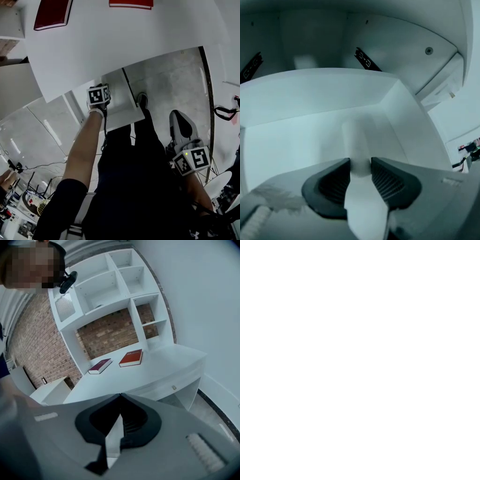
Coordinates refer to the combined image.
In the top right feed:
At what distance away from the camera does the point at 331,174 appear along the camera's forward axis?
0.063 meters

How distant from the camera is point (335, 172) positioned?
0.068m

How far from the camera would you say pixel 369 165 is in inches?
4.22

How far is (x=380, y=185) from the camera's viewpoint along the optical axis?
3.20 inches

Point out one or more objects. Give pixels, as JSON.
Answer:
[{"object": "drawer", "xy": [312, 92]}]

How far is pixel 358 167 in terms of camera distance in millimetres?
104

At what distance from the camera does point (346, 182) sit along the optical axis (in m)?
0.092

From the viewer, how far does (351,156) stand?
0.109 meters

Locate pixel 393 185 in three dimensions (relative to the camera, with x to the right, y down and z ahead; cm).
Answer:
(2.9, 5.7, 5.9)

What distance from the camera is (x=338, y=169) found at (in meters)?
0.074
